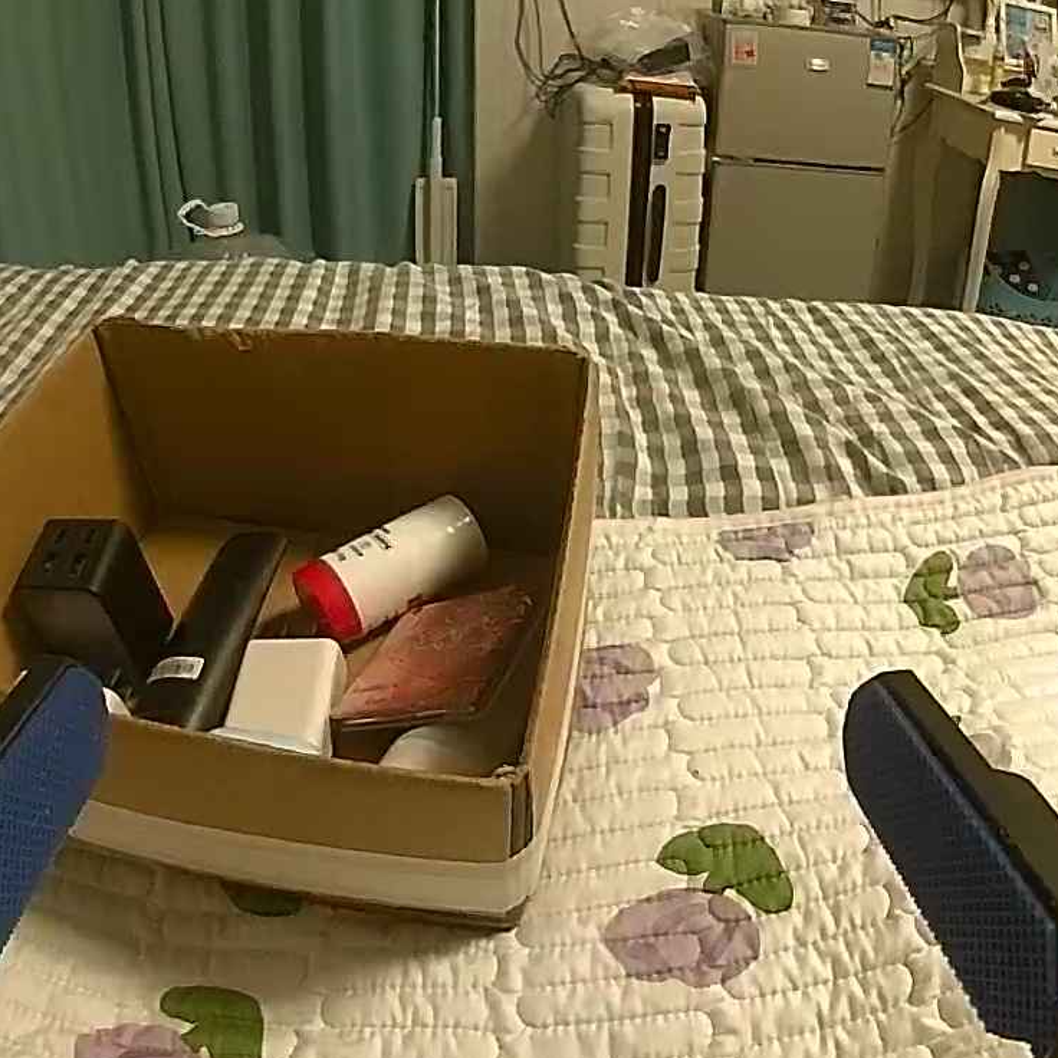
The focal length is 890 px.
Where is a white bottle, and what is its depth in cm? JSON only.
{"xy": [364, 584], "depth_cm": 34.4}
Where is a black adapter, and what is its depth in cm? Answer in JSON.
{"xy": [85, 597], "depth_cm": 29.9}
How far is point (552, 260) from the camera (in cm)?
230.9
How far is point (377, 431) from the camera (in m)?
0.373
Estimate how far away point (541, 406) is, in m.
0.351
